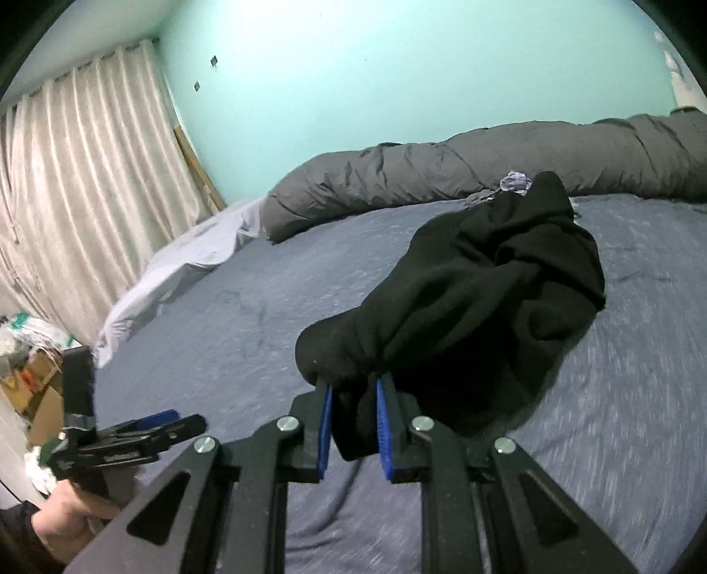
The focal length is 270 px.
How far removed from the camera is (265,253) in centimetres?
93.1

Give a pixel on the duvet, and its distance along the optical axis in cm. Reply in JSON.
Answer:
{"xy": [442, 176], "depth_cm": 64.0}

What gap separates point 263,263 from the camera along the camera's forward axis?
836mm

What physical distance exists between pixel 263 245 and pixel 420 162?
2.215 ft

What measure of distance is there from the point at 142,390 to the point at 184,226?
56.68 inches

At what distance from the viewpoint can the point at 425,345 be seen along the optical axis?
120 mm

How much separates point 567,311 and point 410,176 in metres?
0.653

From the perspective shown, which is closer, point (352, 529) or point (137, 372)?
point (352, 529)

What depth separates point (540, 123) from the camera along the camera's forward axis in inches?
20.72

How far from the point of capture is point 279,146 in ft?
3.953

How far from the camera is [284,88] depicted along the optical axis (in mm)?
959

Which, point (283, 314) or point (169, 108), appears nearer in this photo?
point (283, 314)

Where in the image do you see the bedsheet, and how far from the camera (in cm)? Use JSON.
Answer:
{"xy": [221, 308], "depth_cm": 66.3}

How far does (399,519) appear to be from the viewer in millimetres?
166

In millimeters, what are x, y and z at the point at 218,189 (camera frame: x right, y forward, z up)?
(-972, 1639, 827)

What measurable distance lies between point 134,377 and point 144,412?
21.1 centimetres

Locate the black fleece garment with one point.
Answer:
[486,286]

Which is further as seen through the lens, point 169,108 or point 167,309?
point 169,108

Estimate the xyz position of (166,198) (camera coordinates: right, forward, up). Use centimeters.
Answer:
(-122.6, 136.6, 69.5)

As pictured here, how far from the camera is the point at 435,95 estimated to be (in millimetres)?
729
